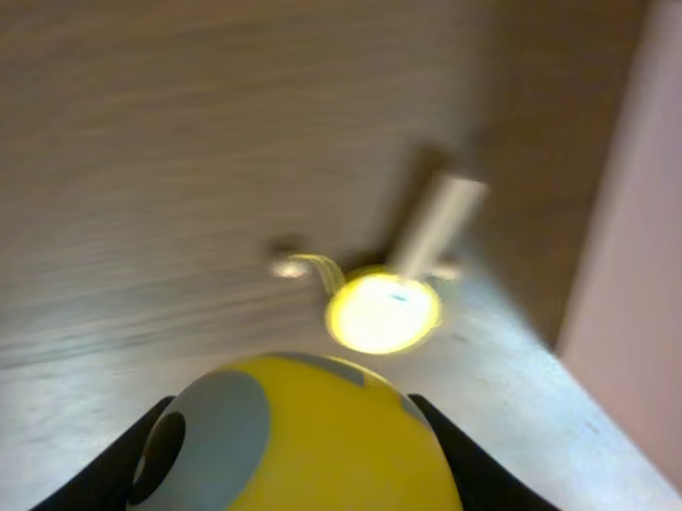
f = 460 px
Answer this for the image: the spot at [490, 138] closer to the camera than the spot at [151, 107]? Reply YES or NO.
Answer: NO
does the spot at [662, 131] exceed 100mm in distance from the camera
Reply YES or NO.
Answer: YES
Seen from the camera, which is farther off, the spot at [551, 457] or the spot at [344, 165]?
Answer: the spot at [551, 457]
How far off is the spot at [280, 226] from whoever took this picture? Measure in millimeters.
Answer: 209mm
